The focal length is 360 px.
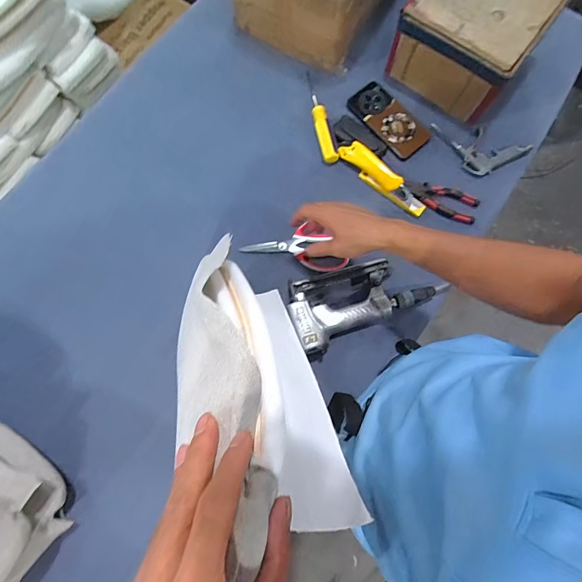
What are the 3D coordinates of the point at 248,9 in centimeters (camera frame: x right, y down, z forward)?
(-8.1, -53.7, 68.6)

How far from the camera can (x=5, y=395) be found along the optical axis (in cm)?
57.3

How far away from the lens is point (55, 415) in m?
0.572

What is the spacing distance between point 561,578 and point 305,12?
0.753 meters

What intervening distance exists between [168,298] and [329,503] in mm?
500

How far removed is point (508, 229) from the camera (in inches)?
55.58

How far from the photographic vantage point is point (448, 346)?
453 mm

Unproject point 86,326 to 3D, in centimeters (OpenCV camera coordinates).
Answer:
(-35.6, 6.1, 62.5)

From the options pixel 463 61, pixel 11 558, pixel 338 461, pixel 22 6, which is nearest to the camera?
pixel 338 461

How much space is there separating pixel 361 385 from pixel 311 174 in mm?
402

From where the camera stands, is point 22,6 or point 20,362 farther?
point 22,6

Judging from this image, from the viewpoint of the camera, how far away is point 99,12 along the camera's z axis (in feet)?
4.846

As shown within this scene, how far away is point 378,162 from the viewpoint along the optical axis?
65.2 cm

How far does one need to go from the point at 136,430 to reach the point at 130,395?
0.193ft

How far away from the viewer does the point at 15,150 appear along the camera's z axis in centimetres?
107.7

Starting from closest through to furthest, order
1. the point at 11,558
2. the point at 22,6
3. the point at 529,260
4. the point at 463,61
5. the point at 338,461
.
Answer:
the point at 338,461, the point at 529,260, the point at 11,558, the point at 463,61, the point at 22,6

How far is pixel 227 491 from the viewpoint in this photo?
188 mm

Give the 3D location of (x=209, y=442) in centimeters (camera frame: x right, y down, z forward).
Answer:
(-4.9, 9.2, 21.8)

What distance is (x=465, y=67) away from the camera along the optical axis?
1.925ft

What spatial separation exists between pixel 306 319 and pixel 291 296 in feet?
0.156

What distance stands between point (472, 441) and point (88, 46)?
142.3 cm

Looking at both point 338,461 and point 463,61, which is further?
point 463,61

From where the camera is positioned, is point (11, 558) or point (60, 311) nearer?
point (11, 558)
